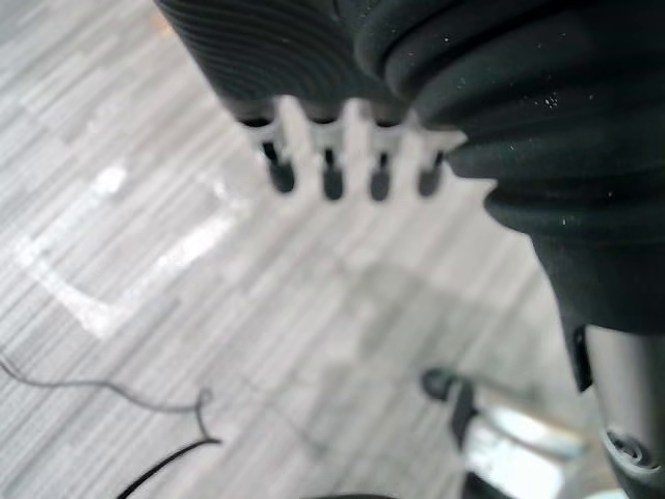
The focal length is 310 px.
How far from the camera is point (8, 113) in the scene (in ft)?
2.595

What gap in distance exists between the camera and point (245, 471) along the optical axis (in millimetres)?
507

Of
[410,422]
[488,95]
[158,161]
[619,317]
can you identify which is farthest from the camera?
[158,161]

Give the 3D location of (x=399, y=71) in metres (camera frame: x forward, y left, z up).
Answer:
(0.063, -0.011, 0.037)

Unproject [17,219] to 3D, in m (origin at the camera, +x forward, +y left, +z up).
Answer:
(0.686, 0.711, 0.084)

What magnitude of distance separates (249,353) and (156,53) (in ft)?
2.633

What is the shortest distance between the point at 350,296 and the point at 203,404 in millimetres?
313

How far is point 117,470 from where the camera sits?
52.0cm

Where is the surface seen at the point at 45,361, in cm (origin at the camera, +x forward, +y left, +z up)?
(58.2, 55.0, -19.0)

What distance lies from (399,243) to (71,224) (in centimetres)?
69.0

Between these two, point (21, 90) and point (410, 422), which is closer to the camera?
point (410, 422)

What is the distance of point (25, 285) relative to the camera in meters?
0.634

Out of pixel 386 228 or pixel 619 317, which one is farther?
pixel 386 228

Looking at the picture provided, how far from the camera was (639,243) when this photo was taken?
0.089m

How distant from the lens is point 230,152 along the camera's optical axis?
0.695 meters

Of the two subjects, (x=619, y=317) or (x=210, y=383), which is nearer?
(x=619, y=317)

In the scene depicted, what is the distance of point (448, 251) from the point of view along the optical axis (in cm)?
59.3

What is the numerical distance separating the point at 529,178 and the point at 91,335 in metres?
0.746

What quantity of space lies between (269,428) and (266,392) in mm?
56

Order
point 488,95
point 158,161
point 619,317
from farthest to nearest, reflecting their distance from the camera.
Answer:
point 158,161 > point 619,317 > point 488,95

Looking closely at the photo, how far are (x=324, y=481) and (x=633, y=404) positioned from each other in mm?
498

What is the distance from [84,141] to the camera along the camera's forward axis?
739 millimetres

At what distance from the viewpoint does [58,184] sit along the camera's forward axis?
70.5 centimetres
